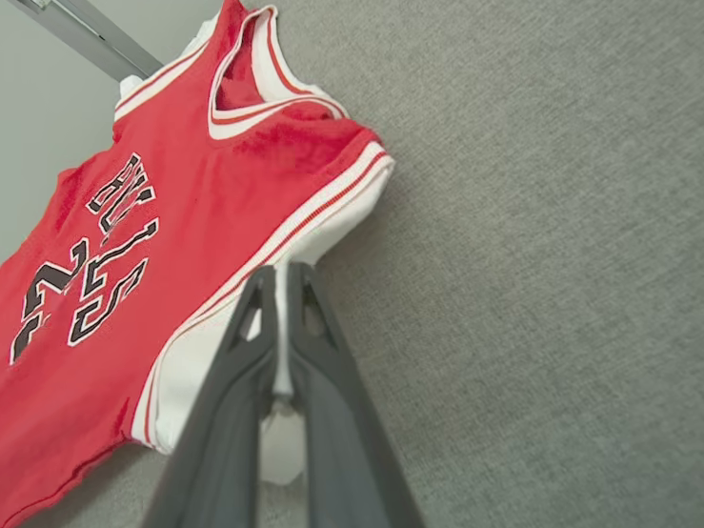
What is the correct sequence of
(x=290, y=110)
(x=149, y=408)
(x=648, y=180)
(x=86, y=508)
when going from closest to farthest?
(x=648, y=180), (x=149, y=408), (x=290, y=110), (x=86, y=508)

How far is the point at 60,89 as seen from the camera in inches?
26.91

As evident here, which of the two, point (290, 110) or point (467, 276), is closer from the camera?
point (467, 276)

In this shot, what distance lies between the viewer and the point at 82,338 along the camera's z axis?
249mm

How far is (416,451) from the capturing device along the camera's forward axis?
16.2 centimetres

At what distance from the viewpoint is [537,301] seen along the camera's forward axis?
157mm

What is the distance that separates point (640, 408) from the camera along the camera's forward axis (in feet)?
0.456

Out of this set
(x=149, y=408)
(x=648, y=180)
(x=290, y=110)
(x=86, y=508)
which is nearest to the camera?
(x=648, y=180)

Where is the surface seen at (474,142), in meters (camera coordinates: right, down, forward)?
(0.046, -0.046, 0.186)

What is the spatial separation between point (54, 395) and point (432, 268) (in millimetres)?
207

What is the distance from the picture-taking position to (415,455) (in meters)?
0.162

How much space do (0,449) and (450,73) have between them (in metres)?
0.294

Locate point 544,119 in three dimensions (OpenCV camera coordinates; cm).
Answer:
(6.6, -5.1, 17.5)

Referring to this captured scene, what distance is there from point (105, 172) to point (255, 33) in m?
0.165

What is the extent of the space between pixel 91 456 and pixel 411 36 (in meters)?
0.250

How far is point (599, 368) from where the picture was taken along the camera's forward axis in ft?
0.476

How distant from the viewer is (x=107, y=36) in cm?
65.3

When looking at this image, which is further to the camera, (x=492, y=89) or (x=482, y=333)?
(x=492, y=89)

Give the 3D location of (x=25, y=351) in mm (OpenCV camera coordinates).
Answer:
(-210, 58, 274)

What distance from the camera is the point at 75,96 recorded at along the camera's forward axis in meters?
0.701

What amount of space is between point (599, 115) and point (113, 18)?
721 mm

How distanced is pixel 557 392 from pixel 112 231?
27.0 centimetres
